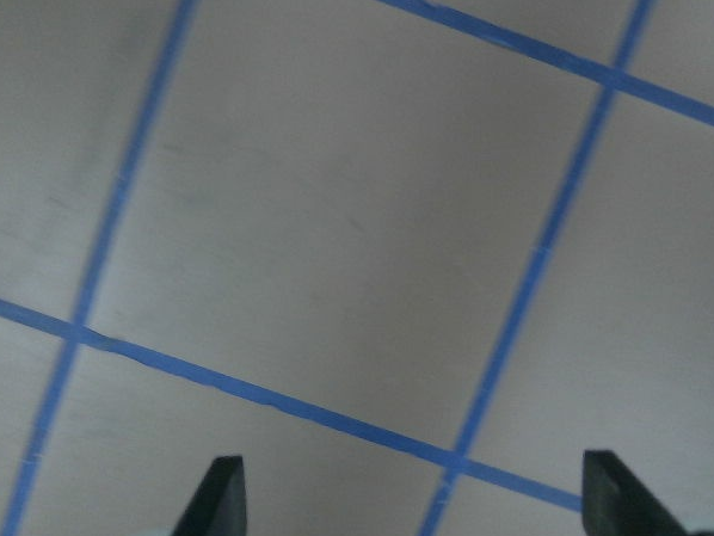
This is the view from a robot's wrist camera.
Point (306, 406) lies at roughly 13.0in from the camera.
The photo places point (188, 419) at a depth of 13.1in.
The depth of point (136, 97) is 12.3in.
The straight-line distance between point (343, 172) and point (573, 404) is 7.6in.
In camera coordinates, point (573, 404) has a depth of 12.9in.
